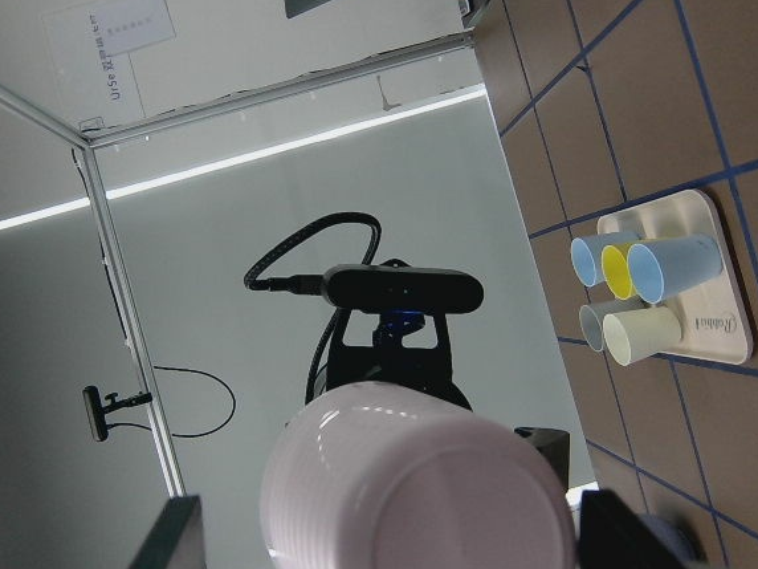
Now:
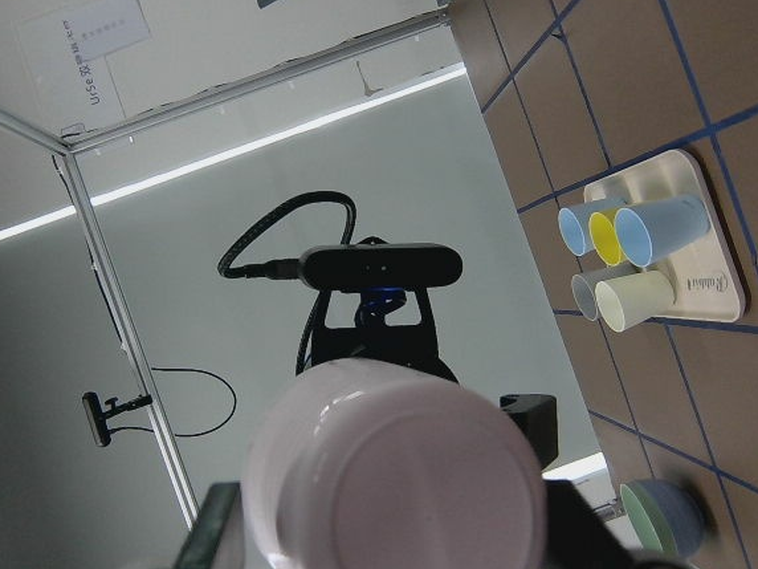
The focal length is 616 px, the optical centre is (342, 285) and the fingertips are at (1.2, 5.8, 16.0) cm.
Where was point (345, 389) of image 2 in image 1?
[380, 420]
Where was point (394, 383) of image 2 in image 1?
[429, 418]
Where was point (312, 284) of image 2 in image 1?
[333, 302]
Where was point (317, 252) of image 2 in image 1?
[341, 271]
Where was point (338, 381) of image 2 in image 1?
[369, 409]
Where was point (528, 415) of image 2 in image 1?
[546, 450]
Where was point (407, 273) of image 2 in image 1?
[428, 298]
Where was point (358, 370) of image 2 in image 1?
[386, 398]
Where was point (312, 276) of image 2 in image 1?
[335, 295]
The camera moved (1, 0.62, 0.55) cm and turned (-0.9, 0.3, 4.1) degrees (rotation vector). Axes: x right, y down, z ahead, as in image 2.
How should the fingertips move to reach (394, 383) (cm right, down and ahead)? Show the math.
In image 1: (429, 418)
Lens distortion: small
With the camera's turn undone = (429, 418) rotated by (0.9, -0.3, -4.1) degrees = (434, 401)
Parallax in x = 434 - 394 = 40 px
Pixels from centre = 434 - 342 = 92 px
Depth = (focal length * move right - pixels from centre * move ahead) / parallax = (616 * 1 - 92 * 0.55) / 40 = (616 - 50.6) / 40 = 565.4 / 40 = 14.1 cm
Right of the camera = (x - centre x) * depth / focal length = (394 - 342) * 14.1 / 616 = 1.2 cm
Down from the camera = (y - centre y) * depth / focal length = (383 - 285) * 14.1 / 616 = 2.2 cm
Offset = (right, down, depth) - fingertips = (1.2, 2.2, 14.1) - (1.2, 5.8, 16.0) = (0.0, -3.6, -1.9) cm
Between the fingers? no
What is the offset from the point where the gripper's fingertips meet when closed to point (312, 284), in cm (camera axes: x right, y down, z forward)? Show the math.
In image 1: (333, 302)
Lens distortion: small
With the camera's turn undone = (333, 302) rotated by (0.9, -0.3, -4.1) degrees = (331, 293)
Parallax in x = 331 - 312 = 19 px
Pixels from centre = 331 - 342 = -11 px
Depth = (focal length * move right - pixels from centre * move ahead) / parallax = (616 * 1 - (-11) * 0.55) / 19 = (616 - (-6.05)) / 19 = 622.05 / 19 = 32.7 cm
Right of the camera = (x - centre x) * depth / focal length = (312 - 342) * 32.7 / 616 = -1.6 cm
Down from the camera = (y - centre y) * depth / focal length = (284 - 285) * 32.7 / 616 = -0.1 cm
Offset = (right, down, depth) - fingertips = (-1.6, -0.1, 32.7) - (1.2, 5.8, 16.0) = (-2.8, -5.9, 16.7) cm
Between the fingers? no
